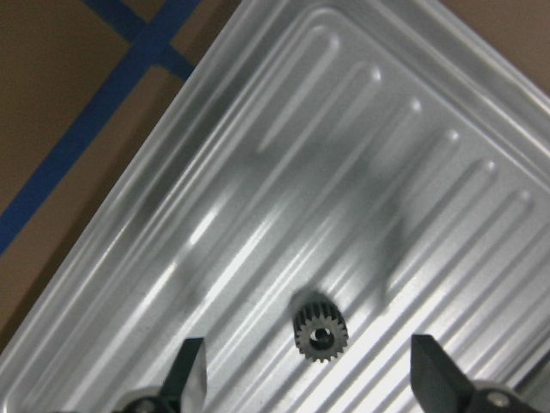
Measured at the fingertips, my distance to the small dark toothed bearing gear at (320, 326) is 12 millimeters.
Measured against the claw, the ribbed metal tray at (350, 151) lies right.
